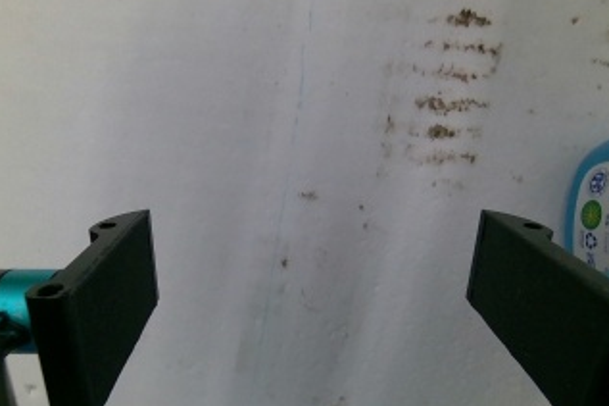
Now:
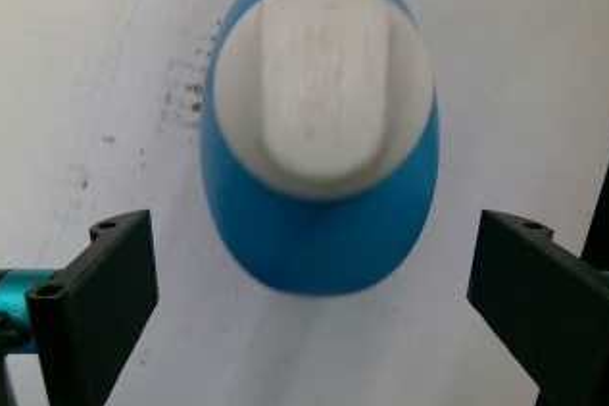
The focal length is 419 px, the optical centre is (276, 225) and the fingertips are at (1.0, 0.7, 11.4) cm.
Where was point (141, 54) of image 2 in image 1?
[337, 61]
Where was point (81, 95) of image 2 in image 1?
[257, 135]
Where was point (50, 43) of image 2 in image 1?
[195, 63]
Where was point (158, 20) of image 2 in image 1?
[356, 1]
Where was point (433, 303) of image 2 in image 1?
out of view
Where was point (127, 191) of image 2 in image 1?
[347, 265]
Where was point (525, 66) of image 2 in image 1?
out of view
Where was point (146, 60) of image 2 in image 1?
[347, 69]
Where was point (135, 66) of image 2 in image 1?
[331, 80]
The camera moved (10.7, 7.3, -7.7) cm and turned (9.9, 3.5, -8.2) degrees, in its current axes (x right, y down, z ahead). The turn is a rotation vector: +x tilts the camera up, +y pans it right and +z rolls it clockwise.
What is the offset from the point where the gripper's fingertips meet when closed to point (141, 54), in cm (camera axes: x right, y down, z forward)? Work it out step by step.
Match in image 1: (337, 61)
Lens distortion: small
Corrected for the turn = (337, 61) rotated by (-9.9, -3.5, 8.2) degrees = (325, 149)
Shift in x = 325 - 141 = 184 px
Pixels from centre = 325 - 276 = 49 px
Depth = (focal length * move right - pixels from centre * move ahead) / shift = (419 * 10.7 - 49 * (-7.7)) / 184 = (4483.3 - (-377.3)) / 184 = 4860.6 / 184 = 26.4 cm
Right of the camera = (x - centre x) * depth / focal length = (141 - 276) * 26.4 / 419 = -8.5 cm
Down from the camera = (y - centre y) * depth / focal length = (54 - 225) * 26.4 / 419 = -10.8 cm
From the fingertips = (right, down, depth) - fingertips = (-8.5, -10.8, 26.4) - (1.0, 0.7, 11.4) = (-9.5, -11.5, 15.0) cm
Would the fingertips close on that exact spot? no
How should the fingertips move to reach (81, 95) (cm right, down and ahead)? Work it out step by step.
Match in image 1: (257, 135)
Lens distortion: small
Corrected for the turn = (257, 135) rotated by (-9.9, -3.5, 8.2) degrees = (240, 205)
Shift in x = 240 - 81 = 159 px
Pixels from centre = 240 - 276 = -36 px
Depth = (focal length * move right - pixels from centre * move ahead) / shift = (419 * 10.7 - (-36) * (-7.7)) / 159 = (4483.3 - 277.2) / 159 = 4206.1 / 159 = 26.5 cm
Right of the camera: about -12.4 cm
Down from the camera: about -8.3 cm
From the fingertips = (right, down, depth) - fingertips = (-12.4, -8.3, 26.5) - (1.0, 0.7, 11.4) = (-13.4, -9.0, 15.1) cm
Would the fingertips close on that exact spot? no
